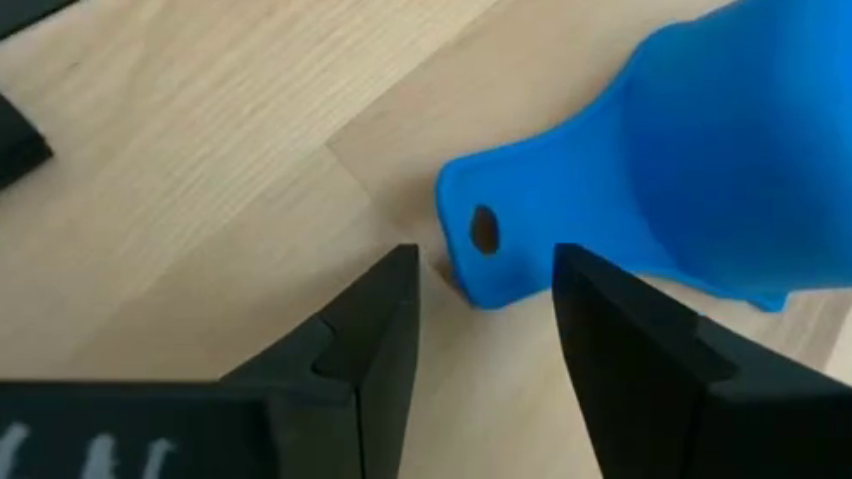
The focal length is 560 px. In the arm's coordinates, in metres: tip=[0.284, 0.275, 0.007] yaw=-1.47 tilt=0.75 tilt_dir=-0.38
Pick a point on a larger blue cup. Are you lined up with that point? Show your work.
Larger blue cup: pixel (790, 151)
Where the gripper would land if lowered straight down: (481, 265)
Error right in the picture ≈ 0.045 m
Error up in the picture ≈ 0.020 m
Picture right, in the arm's axes = (cos(yaw), sin(yaw)) = (cos(-1.47), sin(-1.47)) = (0.101, -0.995)
Picture up, in the arm's axes = (-sin(yaw), cos(yaw)) = (0.995, 0.101)
Move = error right · picture right + error up · picture up = 0.045 · (0.101, -0.995) + 0.020 · (0.995, 0.101) = (0.024, -0.043) m
New position = tip + move = (0.284, 0.275) + (0.024, -0.043) = (0.308, 0.232) m
Distance to move = √(0.024² + (-0.043)²) = 0.049 m
Lined up (within 0.02 m)? 0.049 ≥ 0.02, so no
